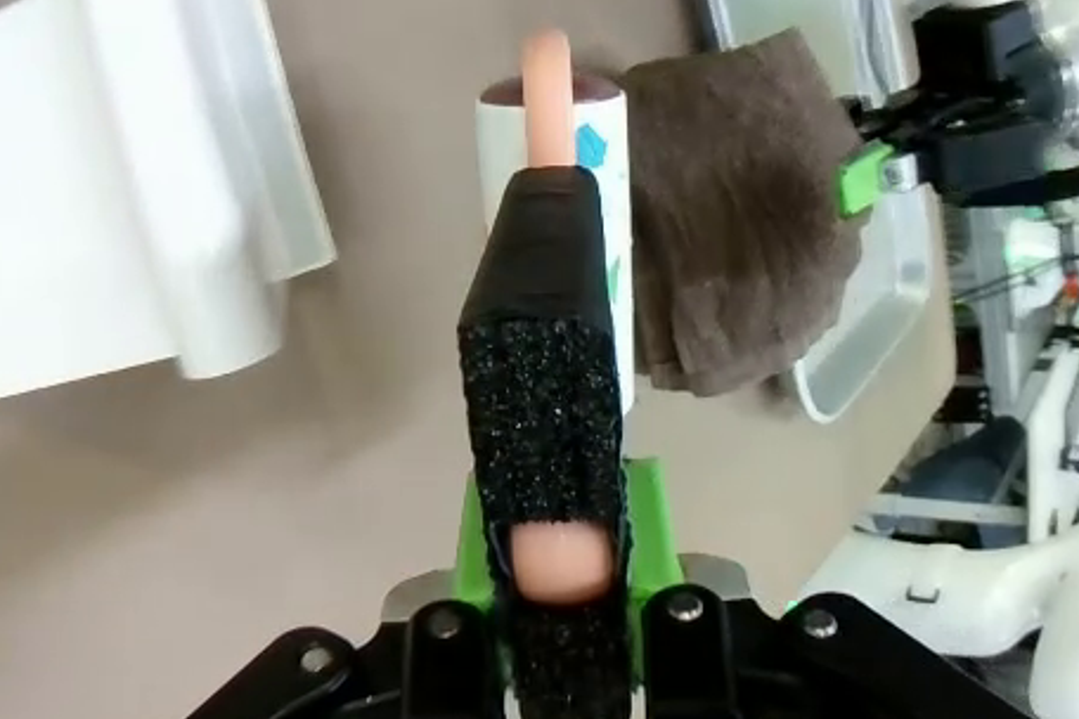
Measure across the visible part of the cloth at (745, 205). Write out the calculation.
Real size: about 14.5 cm
Edges: (736, 51), (756, 382)
Size in pixels = sqrt((756 - 736)^2 + (382 - 51)^2) = 332 px
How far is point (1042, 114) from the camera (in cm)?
37.0
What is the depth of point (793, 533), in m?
0.605
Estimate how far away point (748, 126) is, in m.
0.335
